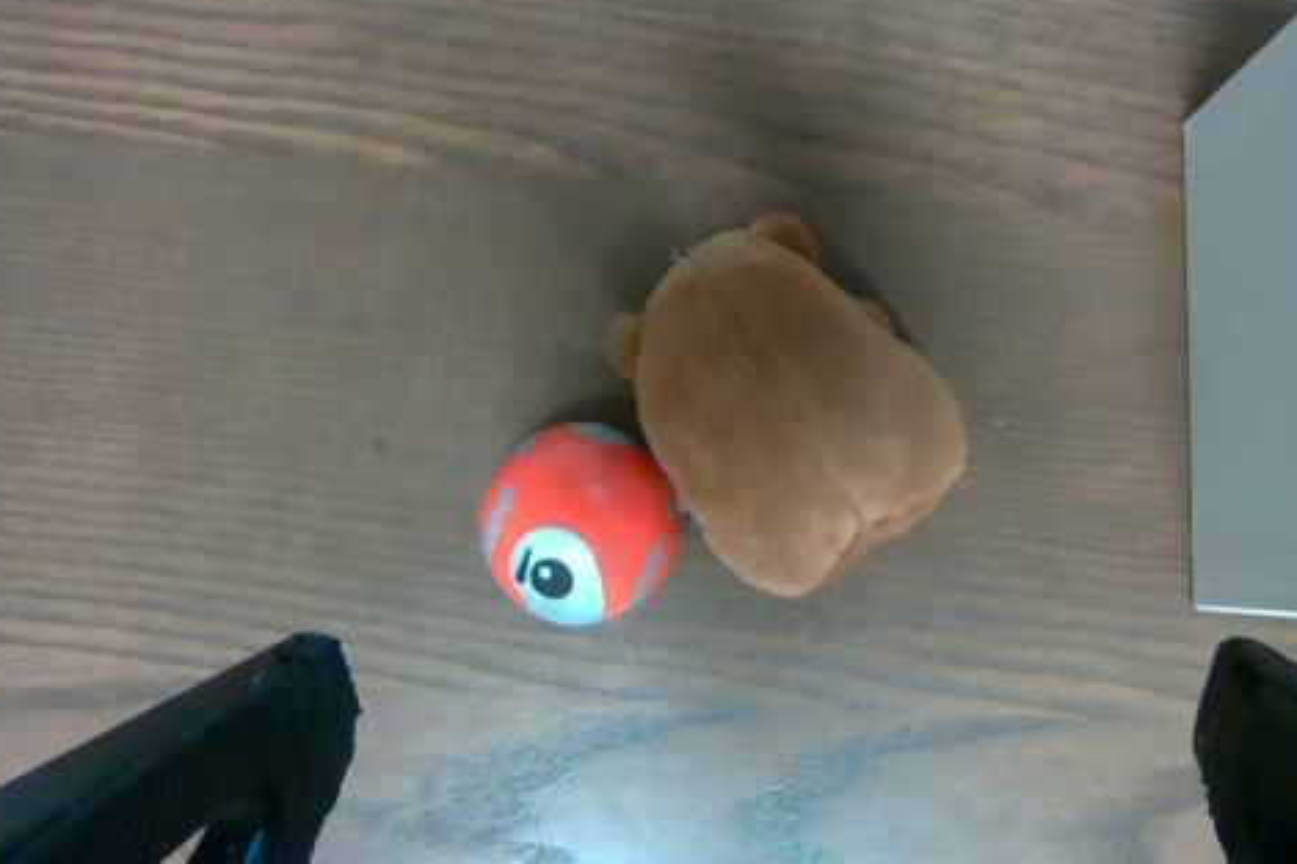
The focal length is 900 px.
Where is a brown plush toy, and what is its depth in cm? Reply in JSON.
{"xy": [801, 423], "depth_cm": 22.7}
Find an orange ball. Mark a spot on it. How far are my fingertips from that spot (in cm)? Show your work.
Where the fingertips would meet: at (754, 686), depth ~ 9.5 cm
Orange ball: at (578, 525), depth ~ 24.5 cm
Ahead = object depth - fingertip depth = 24.5 - 9.5 = 15.0 cm
Right of the fingertips ~ -5.0 cm
Down from the fingertips ~ 0.9 cm
Straight-line distance = sqrt(ahead**2 + right**2 + down**2) = sqrt(15.0**2 + (-5.0)**2 + 0.9**2) = 15.8 cm
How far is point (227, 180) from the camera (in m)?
0.320
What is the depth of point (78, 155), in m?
0.319
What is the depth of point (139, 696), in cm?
28.0
